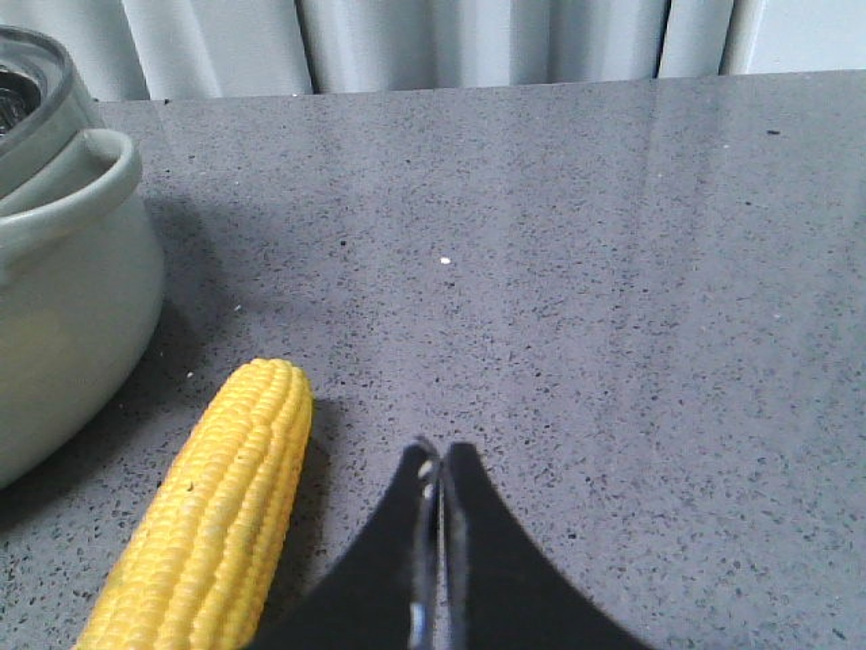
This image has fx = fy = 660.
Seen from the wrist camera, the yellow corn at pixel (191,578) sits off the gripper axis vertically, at 7 cm down.
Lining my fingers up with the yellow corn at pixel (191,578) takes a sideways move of 7 cm left.
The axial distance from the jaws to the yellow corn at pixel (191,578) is 6 cm.
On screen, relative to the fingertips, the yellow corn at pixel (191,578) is lower.
